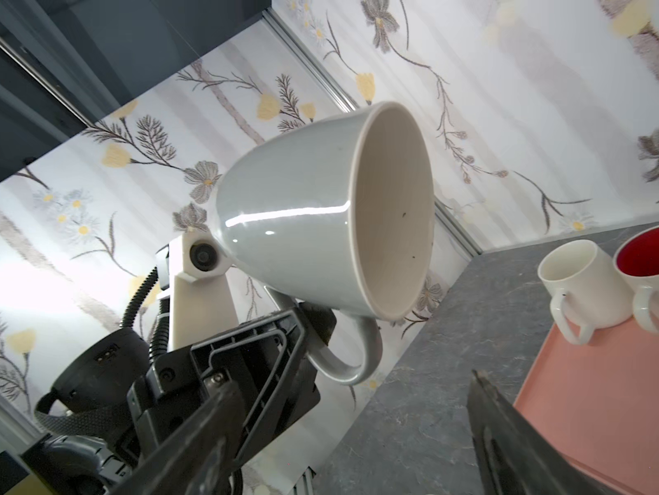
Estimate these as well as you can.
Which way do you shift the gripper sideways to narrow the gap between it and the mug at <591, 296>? right
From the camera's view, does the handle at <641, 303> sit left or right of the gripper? right
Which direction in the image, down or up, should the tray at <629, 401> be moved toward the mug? up
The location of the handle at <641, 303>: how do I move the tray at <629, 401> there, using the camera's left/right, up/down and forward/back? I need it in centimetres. right: 1.1 cm, then up: 9.9 cm, then back: 0.1 cm
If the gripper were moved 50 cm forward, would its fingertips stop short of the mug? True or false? false
